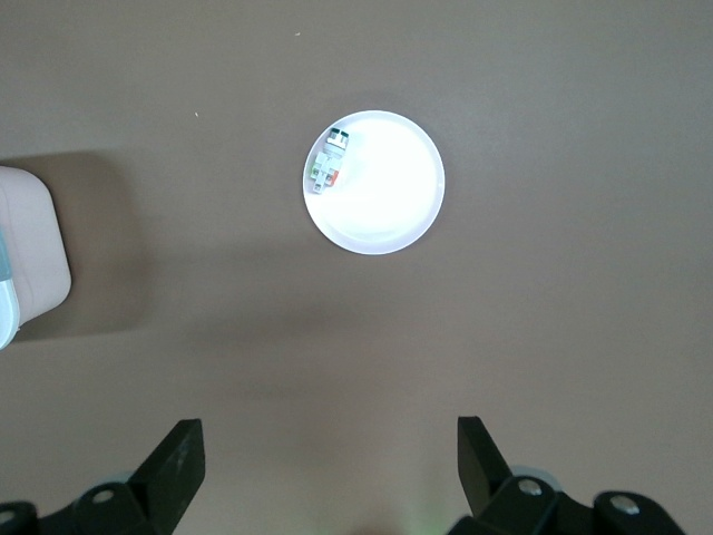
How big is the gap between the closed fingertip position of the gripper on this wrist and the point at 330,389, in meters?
0.492

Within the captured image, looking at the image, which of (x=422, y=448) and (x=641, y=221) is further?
(x=422, y=448)

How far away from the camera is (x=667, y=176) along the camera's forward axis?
568 millimetres

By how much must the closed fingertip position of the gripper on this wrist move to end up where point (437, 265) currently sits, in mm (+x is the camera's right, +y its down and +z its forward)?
(120, -64, 437)

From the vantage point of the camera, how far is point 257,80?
56.0 cm

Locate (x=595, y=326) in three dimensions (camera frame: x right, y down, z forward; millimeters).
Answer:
(337, 81, 611)

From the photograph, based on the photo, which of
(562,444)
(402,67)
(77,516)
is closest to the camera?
(77,516)

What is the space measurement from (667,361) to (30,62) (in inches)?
38.19

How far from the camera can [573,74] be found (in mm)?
547

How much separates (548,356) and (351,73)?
47.9cm

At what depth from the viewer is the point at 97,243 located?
1.992ft

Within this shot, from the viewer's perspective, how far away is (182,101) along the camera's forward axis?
1.862 feet

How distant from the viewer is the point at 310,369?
0.635 meters

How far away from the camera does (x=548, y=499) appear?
0.099m

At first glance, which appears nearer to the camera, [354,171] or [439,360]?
[354,171]

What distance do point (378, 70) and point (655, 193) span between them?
40.4cm

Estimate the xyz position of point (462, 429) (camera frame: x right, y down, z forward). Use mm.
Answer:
(34, 52, 139)

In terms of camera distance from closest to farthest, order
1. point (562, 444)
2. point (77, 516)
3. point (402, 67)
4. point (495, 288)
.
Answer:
point (77, 516) < point (402, 67) < point (495, 288) < point (562, 444)

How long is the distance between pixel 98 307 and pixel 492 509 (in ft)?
2.199

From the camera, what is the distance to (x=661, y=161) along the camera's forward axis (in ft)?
1.852

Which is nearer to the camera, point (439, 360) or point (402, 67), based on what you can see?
point (402, 67)

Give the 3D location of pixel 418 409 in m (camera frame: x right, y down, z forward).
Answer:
(0.088, 0.209, 0.643)

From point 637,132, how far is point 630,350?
0.303 meters

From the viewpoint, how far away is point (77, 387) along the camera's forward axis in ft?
2.138

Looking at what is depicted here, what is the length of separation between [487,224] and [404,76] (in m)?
0.223

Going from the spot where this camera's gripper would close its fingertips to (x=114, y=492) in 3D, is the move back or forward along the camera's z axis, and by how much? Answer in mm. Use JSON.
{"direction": "back", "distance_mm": 58}

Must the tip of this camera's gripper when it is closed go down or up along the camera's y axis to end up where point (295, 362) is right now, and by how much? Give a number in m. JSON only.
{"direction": "down", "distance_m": 0.078}
